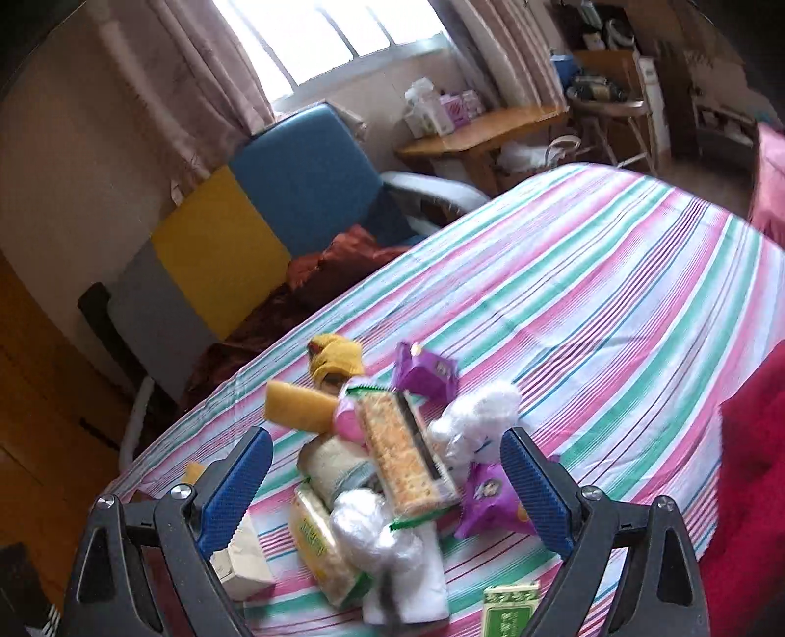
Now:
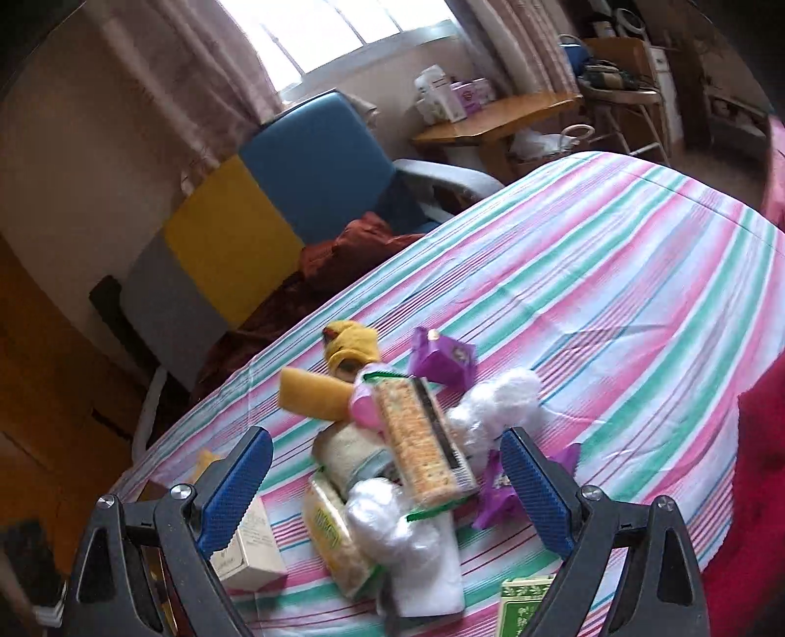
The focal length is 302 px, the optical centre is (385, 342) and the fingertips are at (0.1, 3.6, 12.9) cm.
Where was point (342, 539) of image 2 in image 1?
[328, 548]
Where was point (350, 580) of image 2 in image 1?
[337, 589]
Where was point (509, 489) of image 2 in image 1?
[489, 500]
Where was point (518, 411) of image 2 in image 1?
[499, 424]
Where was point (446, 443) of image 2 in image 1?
[428, 455]
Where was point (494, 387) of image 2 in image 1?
[475, 401]
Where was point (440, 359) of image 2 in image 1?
[422, 373]
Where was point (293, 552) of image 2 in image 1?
[279, 562]
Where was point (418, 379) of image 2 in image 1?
[400, 392]
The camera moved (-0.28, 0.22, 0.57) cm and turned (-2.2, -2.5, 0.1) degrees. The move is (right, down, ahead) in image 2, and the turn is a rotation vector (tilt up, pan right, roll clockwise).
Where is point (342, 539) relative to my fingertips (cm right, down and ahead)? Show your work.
In image 1: (328, 548)
Lens distortion: too large to triangulate
Depth by eye ≈ 17.6 cm
Right of the camera ≈ -3.0 cm
Down from the camera ≈ 13.7 cm
Offset = (right, down, depth) - fingertips = (-3.0, 13.7, 17.6) - (0.1, 3.6, 12.9) = (-3.1, 10.1, 4.7) cm
Is that point where the fingertips would close? no
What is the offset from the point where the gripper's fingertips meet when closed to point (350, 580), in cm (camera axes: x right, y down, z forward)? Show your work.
In image 1: (337, 589)
Lens distortion: too large to triangulate
Depth by eye ≈ 16.0 cm
Right of the camera ≈ -2.4 cm
Down from the camera ≈ 16.5 cm
Offset = (right, down, depth) - fingertips = (-2.4, 16.5, 16.0) - (0.1, 3.6, 12.9) = (-2.5, 12.9, 3.1) cm
Is that point where the fingertips would close? no
